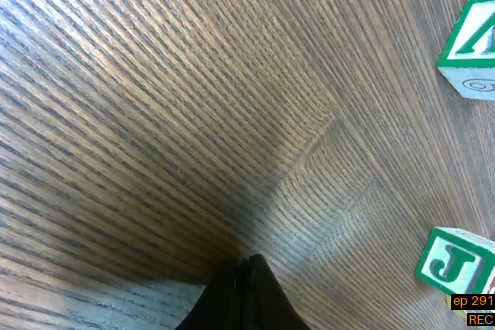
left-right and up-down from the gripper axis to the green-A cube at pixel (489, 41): right: 9.1 cm, then up: 6.6 cm
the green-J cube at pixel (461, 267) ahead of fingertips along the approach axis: 3.8 cm
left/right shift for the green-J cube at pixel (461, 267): right: 10.8 cm
